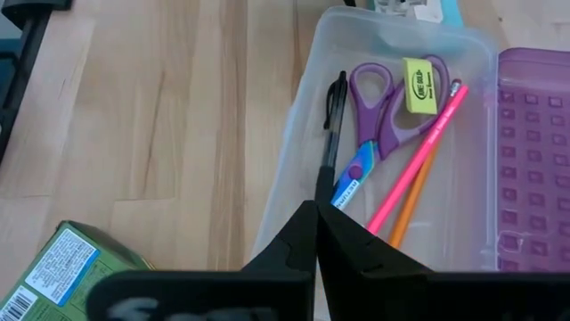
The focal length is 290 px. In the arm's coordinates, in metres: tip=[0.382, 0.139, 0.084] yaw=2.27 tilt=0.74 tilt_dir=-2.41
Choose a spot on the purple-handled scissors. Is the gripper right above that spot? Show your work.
Purple-handled scissors: pixel (384, 105)
Spot straight below the gripper: (307, 239)
Error right in the picture: about 0.062 m
Error up in the picture: about 0.100 m
Picture right, in the arm's axes = (cos(yaw), sin(yaw)) = (cos(2.27), sin(2.27)) = (-0.644, 0.765)
Picture up, in the arm's axes = (-sin(yaw), cos(yaw)) = (-0.765, -0.644)
Move = error right * picture right + error up * picture up = 0.062 * (-0.644, 0.765) + 0.100 * (-0.765, -0.644) = (-0.116, -0.017) m
New position = tip + move = (0.382, 0.139) + (-0.116, -0.017) = (0.266, 0.122) m
Length of the move = sqrt((-0.116)^2 + (-0.017)^2) = 0.117 m
Lined up (within 0.02 m)? 0.117 >= 0.02, so no
